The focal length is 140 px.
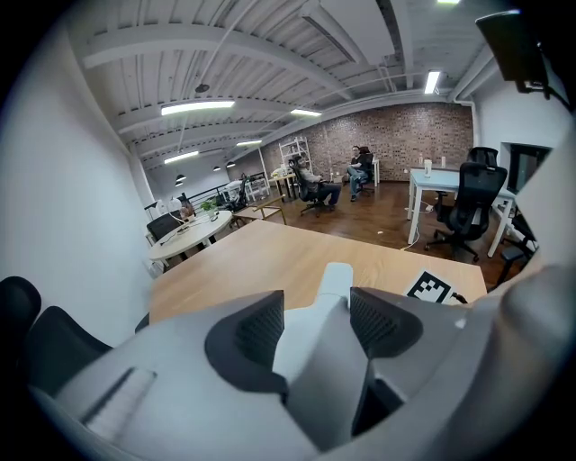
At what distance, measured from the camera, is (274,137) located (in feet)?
16.03

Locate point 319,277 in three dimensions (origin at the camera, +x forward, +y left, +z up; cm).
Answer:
(42.1, -9.9, -16.9)

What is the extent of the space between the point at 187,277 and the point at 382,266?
0.82 meters

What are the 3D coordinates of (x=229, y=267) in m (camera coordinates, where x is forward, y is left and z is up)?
(0.560, 0.262, -0.186)

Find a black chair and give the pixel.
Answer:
(472,199)

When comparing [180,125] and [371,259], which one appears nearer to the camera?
[371,259]

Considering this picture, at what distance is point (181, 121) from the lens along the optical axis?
221.6cm

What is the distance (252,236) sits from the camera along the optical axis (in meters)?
0.78

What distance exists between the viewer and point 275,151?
4981 mm

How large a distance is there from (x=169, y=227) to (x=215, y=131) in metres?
3.51

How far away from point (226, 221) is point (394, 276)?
1280mm

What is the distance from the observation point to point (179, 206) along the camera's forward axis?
1.17 m

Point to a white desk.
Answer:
(442,185)

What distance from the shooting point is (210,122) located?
294.3 centimetres

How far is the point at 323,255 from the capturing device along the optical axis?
0.51m

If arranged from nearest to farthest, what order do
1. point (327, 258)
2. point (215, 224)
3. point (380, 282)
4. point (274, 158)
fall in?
point (380, 282), point (327, 258), point (215, 224), point (274, 158)

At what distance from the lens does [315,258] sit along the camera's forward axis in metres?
0.51

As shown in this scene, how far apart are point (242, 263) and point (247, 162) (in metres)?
5.30

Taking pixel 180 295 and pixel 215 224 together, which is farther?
pixel 215 224
